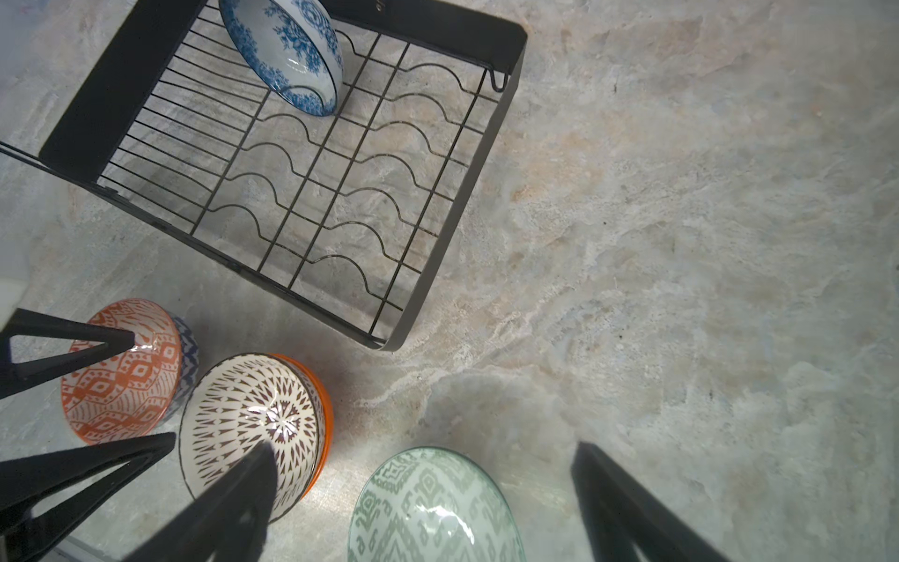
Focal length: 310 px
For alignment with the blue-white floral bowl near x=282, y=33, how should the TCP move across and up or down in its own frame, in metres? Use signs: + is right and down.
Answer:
(-0.142, -0.154)
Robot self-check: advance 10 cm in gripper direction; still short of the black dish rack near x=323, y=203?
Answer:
Yes.
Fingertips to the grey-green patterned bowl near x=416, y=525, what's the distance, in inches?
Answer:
7.6
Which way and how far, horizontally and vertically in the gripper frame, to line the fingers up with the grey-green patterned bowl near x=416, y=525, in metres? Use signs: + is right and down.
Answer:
(-0.005, 0.179)
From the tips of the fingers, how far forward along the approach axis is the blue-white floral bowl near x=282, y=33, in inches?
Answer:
13.2
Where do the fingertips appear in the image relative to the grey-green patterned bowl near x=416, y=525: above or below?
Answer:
Above.
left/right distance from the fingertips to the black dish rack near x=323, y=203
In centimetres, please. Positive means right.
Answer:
-10.5
